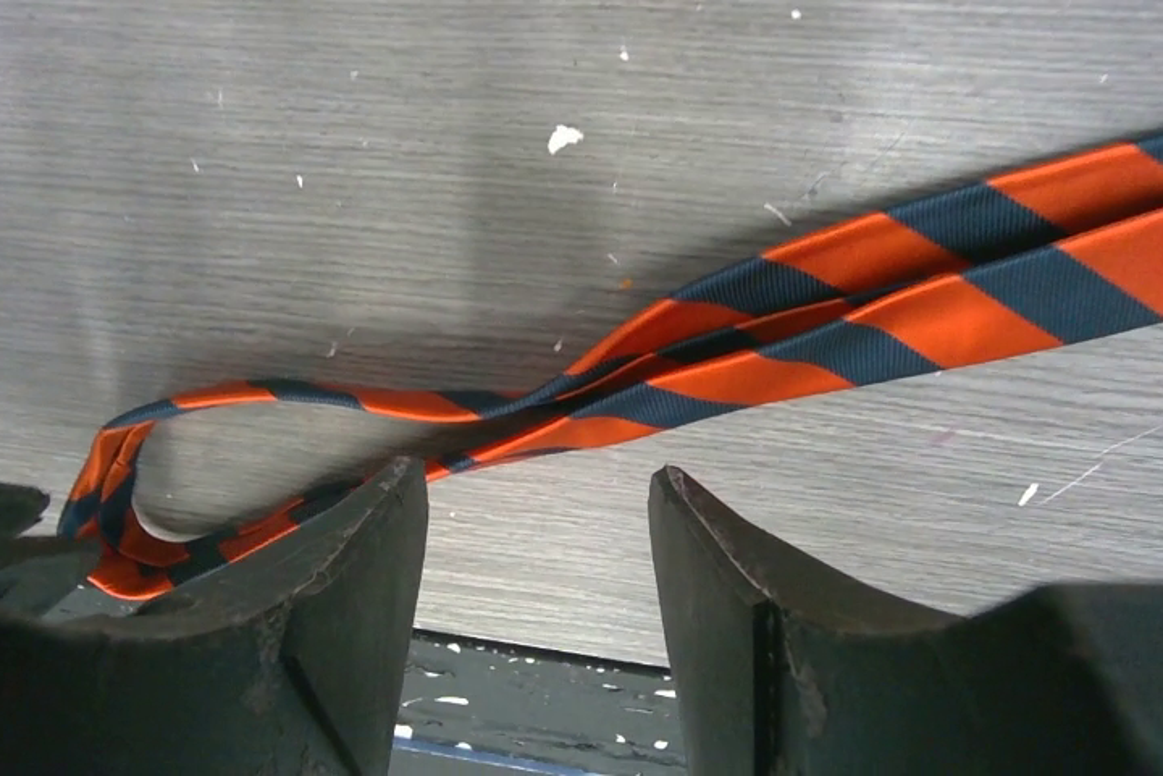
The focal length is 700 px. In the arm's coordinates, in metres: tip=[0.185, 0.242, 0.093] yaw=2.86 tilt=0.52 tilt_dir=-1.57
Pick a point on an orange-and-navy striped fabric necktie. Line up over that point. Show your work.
Orange-and-navy striped fabric necktie: at (1084, 249)
Going straight down, the gripper lands at: (576, 375)
Offset right in the picture ≈ 0.130 m
Offset up in the picture ≈ 0.041 m
Picture right, in the arm's axes = (cos(yaw), sin(yaw)) = (cos(2.86), sin(2.86)) = (-0.961, 0.278)
Picture up, in the arm's axes = (-sin(yaw), cos(yaw)) = (-0.278, -0.961)
Move = offset right × picture right + offset up × picture up = 0.130 × (-0.961, 0.278) + 0.041 × (-0.278, -0.961) = (-0.136, -0.003) m
New position = tip + move = (0.185, 0.242) + (-0.136, -0.003) = (0.049, 0.239) m
Distance to move = √((-0.136)² + (-0.003)²) = 0.136 m
Lined up already (within 0.02 m)? 0.136 ≥ 0.02, so no
